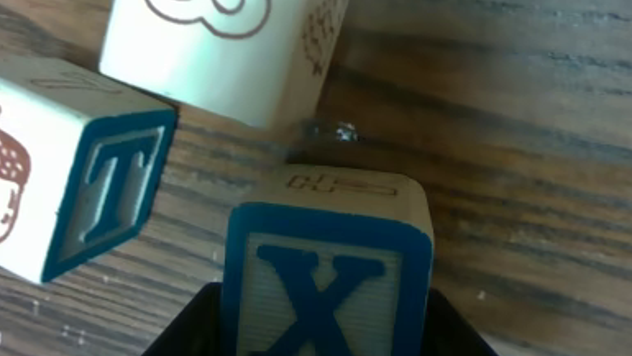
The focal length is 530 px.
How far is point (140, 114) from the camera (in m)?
0.10
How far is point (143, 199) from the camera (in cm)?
11.1
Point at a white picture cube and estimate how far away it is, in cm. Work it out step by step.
Location: (329, 250)
Opposite edges: (224, 277), (426, 299)
Span in pixels = √((426 - 224)² + (299 - 277)²) = 203 px
Actual span ≈ 3.0 cm
Depth = focal length × actual span / span in pixels = 530 × 3.0 / 203 = 7.8 cm
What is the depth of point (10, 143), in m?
0.09
